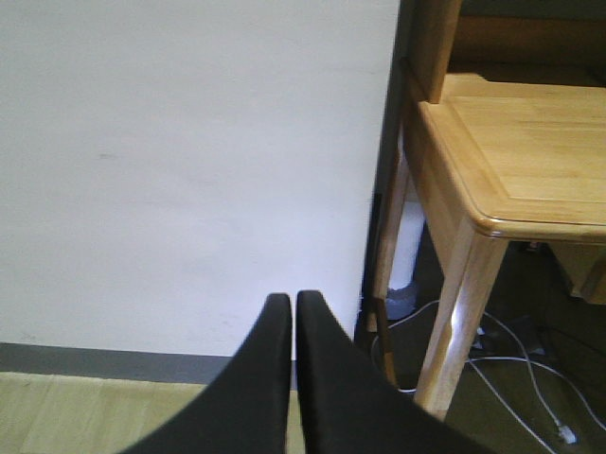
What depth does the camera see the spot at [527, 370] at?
121.8cm
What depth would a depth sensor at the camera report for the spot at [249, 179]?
80.2cm
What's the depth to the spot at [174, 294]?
97.0cm
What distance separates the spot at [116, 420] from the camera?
103.0cm
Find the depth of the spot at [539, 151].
59.2cm
